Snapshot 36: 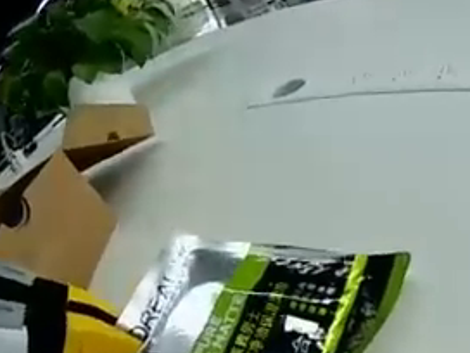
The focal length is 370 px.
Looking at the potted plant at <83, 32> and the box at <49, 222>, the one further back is the potted plant.
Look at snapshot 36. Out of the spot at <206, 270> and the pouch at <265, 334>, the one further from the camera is the spot at <206, 270>.
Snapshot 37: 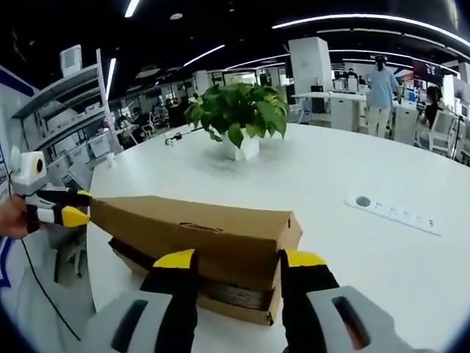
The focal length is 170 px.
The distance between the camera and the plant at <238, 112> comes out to 52.3 cm.
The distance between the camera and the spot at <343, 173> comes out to 45.4 cm.
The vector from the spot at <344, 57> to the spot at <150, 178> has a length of 687.1 cm.
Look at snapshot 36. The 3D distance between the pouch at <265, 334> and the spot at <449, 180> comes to 13.2 cm.
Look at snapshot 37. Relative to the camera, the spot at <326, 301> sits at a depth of 4.8 cm.
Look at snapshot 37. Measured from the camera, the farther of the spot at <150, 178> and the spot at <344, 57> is the spot at <344, 57>.
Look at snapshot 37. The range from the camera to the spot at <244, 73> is 548.9 cm.
